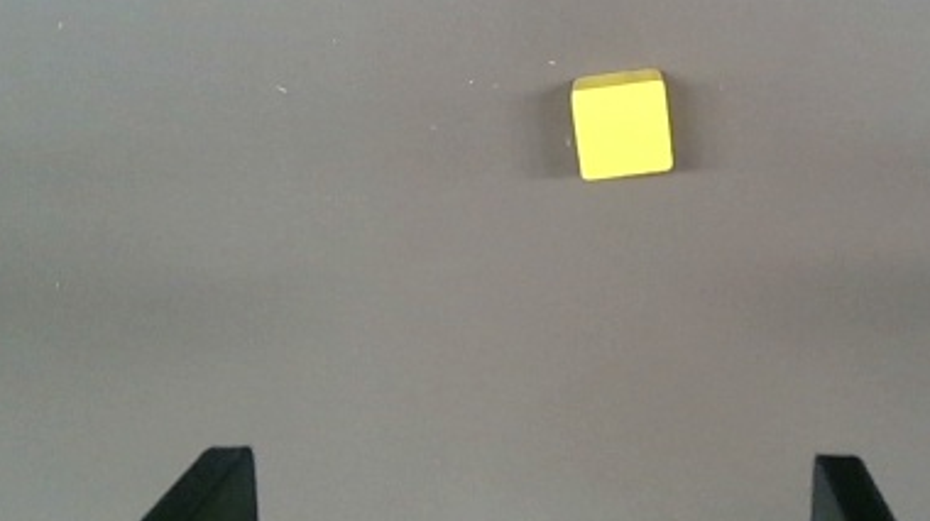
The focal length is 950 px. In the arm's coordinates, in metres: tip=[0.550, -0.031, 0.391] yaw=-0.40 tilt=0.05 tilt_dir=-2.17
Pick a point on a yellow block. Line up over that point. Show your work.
Yellow block: pixel (617, 106)
Spot straight below the gripper: (584, 144)
Offset right in the picture ≈ 0.017 m
Offset up in the picture ≈ 0.019 m
Picture right, in the arm's axes = (cos(yaw), sin(yaw)) = (cos(-0.40), sin(-0.40)) = (0.921, -0.389)
Picture up, in the arm's axes = (-sin(yaw), cos(yaw)) = (0.389, 0.921)
Move = offset right × picture right + offset up × picture up = 0.017 × (0.921, -0.389) + 0.019 × (0.389, 0.921) = (0.023, 0.011) m
Goal = tip + move = (0.550, -0.031) + (0.023, 0.011) = (0.573, -0.020) m
Length of the move = √(0.023² + 0.011²) = 0.025 m
Lined up before the move (within 0.02 m)? 0.025 ≥ 0.02, so no
